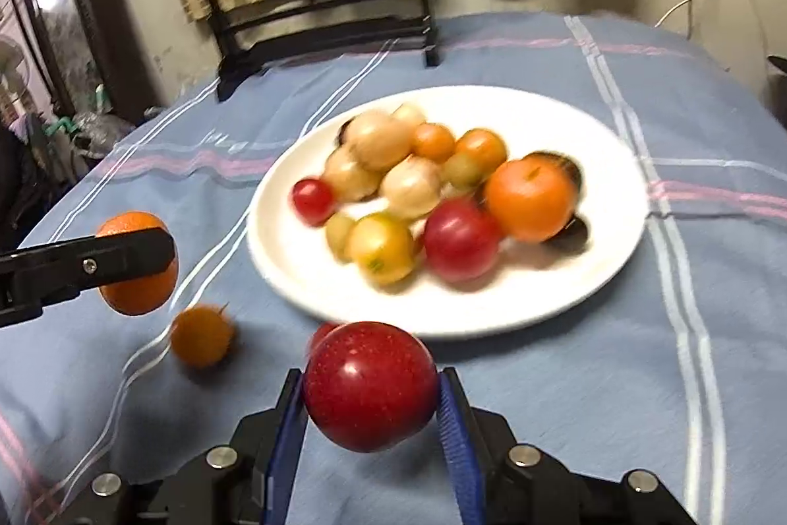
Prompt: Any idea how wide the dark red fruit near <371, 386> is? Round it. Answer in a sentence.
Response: The dark red fruit near <371, 386> measures 4cm across.

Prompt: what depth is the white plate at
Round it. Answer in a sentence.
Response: Relative to the camera, the white plate sits at a depth of 17cm.

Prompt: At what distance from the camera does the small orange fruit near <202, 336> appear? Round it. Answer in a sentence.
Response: In camera coordinates, the small orange fruit near <202, 336> has a depth of 20cm.

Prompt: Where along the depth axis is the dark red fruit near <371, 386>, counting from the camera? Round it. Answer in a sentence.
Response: The dark red fruit near <371, 386> appears at a camera distance of 10cm.

